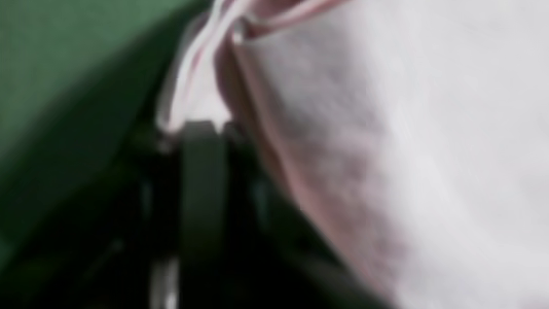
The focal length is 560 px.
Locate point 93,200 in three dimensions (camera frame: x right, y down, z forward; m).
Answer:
(-0.029, 0.007, 0.087)

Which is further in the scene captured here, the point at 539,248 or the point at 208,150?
the point at 539,248

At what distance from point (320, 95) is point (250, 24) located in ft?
0.081

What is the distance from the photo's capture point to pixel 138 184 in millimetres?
94

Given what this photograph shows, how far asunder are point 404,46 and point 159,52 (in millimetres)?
74

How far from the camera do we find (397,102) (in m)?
0.161

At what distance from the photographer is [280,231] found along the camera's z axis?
3.43 inches

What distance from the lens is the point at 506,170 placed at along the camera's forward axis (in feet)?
0.673

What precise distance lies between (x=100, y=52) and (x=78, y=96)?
1.2 centimetres

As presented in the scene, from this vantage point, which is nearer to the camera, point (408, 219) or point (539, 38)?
point (408, 219)

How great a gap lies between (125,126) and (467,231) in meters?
0.112

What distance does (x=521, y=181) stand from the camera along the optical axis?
0.209 m

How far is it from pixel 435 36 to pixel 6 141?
0.434 feet

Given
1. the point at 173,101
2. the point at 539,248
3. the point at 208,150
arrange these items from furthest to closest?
the point at 539,248, the point at 173,101, the point at 208,150

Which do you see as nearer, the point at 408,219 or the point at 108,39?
the point at 108,39

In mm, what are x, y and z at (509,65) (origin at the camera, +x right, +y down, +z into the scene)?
(78, -30, 208)

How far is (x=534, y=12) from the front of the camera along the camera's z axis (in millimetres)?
212

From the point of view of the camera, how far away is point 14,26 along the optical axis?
120mm

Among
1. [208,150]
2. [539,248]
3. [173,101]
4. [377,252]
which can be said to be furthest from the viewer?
[539,248]

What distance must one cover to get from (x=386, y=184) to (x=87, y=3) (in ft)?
0.291

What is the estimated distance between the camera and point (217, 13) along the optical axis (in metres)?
0.136

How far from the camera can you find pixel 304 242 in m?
0.085

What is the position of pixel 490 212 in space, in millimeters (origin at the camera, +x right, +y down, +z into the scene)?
(69, 20, 196)
